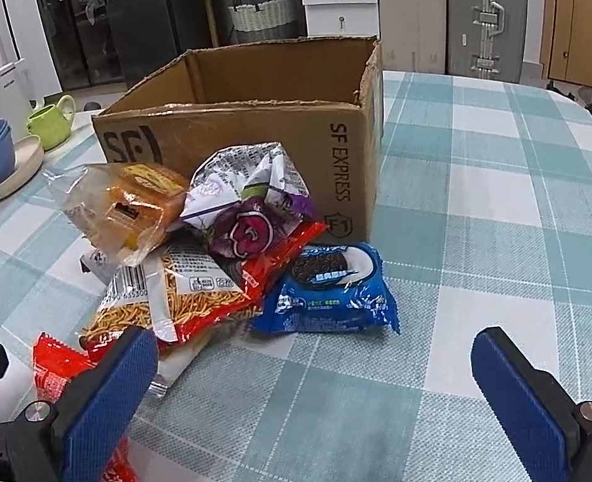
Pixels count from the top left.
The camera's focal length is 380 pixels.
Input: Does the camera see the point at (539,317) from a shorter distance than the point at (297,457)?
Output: no
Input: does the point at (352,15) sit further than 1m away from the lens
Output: yes
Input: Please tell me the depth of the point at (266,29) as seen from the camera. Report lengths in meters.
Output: roughly 1.81m
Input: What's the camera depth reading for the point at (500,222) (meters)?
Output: roughly 0.28m
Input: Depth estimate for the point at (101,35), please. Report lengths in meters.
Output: roughly 2.25m
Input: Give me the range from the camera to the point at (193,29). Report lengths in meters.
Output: roughly 2.00m
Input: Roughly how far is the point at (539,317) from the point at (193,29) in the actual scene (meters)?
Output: roughly 2.35m
